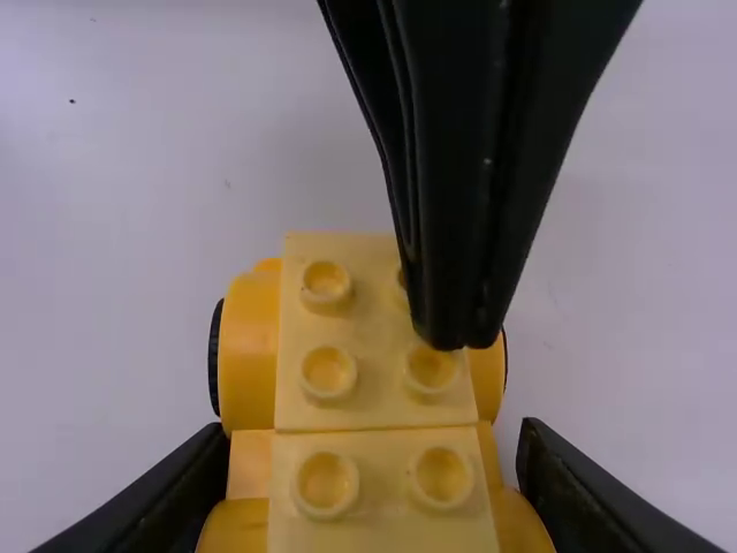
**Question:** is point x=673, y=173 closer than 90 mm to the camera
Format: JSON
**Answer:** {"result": false}

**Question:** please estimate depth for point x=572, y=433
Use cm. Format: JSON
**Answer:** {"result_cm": 11.3}

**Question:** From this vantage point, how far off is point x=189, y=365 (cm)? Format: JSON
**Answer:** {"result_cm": 11.3}

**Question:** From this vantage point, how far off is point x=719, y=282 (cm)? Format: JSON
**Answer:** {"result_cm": 14.5}

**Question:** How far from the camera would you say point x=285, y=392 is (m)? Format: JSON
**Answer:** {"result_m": 0.068}

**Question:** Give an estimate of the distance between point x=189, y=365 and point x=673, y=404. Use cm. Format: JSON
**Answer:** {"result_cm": 12.8}

